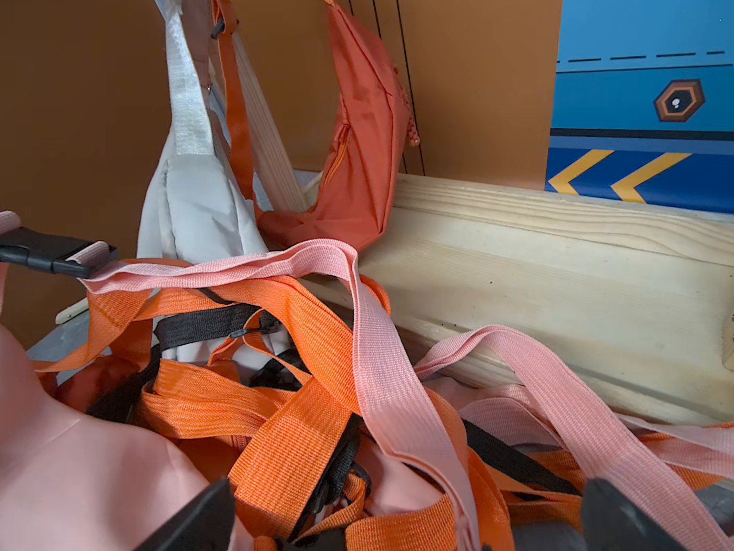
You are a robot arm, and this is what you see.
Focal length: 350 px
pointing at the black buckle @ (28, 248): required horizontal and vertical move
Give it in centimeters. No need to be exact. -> Left 21 cm, up 2 cm.
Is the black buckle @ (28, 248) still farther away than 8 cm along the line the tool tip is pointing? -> Yep.
